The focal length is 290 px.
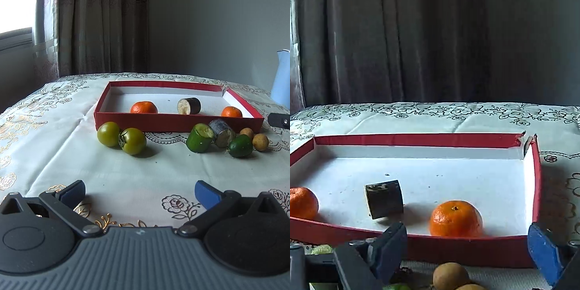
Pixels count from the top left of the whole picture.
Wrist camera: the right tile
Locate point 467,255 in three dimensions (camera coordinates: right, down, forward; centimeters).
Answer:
(2.3, 8.2, 20.8)

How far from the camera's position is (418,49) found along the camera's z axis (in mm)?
1012

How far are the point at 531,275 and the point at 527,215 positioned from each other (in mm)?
73

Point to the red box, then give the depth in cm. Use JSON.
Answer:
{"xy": [470, 246], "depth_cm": 20.1}

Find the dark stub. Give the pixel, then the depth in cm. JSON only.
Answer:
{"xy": [384, 199], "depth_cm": 27.6}

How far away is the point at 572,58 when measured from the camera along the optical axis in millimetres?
1028

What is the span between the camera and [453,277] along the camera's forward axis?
0.600 feet

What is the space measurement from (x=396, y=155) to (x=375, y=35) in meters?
0.634

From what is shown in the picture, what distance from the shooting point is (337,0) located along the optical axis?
746 mm

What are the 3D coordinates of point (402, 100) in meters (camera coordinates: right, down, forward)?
(-0.114, -0.155, 1.028)

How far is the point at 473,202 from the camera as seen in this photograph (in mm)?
295

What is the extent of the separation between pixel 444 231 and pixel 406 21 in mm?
895

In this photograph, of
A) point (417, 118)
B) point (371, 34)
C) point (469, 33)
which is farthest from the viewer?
point (469, 33)

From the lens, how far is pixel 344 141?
1.368 ft

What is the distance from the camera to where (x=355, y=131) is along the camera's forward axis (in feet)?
1.745

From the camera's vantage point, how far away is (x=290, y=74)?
2.586 feet

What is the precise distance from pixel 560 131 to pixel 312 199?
1.245 ft

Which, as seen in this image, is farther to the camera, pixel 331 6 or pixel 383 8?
pixel 383 8

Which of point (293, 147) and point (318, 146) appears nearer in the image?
point (318, 146)
